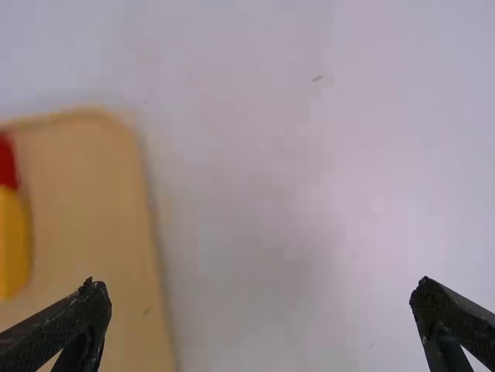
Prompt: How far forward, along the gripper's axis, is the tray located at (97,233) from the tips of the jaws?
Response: 0.087 metres ahead.

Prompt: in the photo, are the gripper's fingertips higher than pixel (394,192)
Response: No.

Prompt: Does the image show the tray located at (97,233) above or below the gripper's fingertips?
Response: In the image, the tray located at (97,233) is above the gripper's fingertips.

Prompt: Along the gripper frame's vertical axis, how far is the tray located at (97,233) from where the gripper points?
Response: Go 0.035 metres down.

